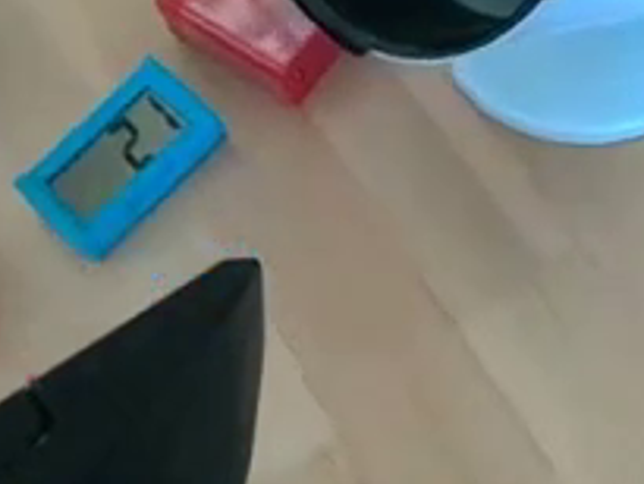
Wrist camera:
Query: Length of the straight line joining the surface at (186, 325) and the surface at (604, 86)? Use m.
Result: Just about 0.264m.
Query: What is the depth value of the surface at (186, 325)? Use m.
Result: The surface at (186, 325) sits about 0.089m away.
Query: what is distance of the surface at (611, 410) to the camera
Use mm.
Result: Roughly 303mm.
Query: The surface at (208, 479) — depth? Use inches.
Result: It's 3.5in away.
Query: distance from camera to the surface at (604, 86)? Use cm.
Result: The camera is 32.5cm from the surface at (604, 86).
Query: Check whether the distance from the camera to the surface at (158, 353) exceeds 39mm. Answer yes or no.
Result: yes
